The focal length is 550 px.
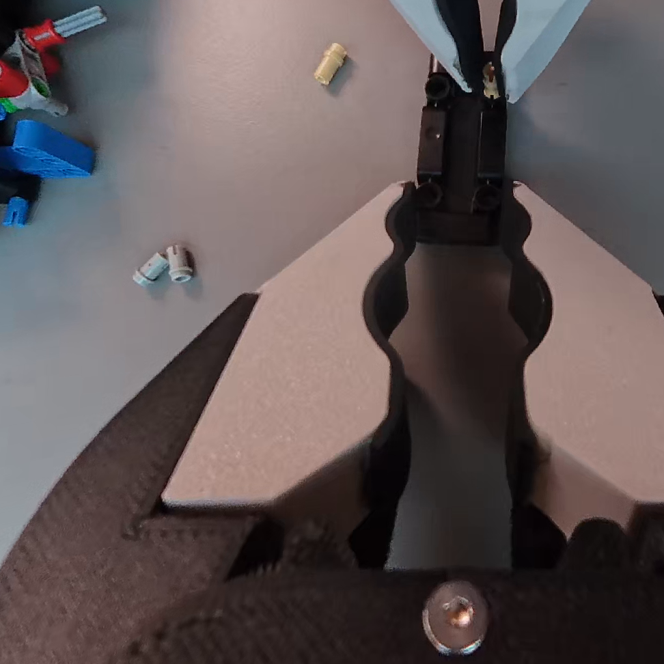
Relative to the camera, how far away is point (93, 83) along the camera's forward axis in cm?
18.7

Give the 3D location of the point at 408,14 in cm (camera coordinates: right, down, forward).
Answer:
(1.6, -6.9, 10.9)

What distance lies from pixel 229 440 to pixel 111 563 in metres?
0.017

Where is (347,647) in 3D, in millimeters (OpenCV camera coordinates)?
(2, 27, 54)

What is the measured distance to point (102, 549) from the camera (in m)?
0.071

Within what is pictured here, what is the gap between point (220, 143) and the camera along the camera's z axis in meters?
0.172

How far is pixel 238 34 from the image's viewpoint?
0.569ft

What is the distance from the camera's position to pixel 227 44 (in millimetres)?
174

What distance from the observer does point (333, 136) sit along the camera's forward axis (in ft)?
0.530

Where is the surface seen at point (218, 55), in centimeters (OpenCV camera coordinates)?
(-3.5, -8.9, 17.5)

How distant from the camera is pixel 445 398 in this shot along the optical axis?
147 millimetres

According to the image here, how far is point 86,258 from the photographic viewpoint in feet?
0.597

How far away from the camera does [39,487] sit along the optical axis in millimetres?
179
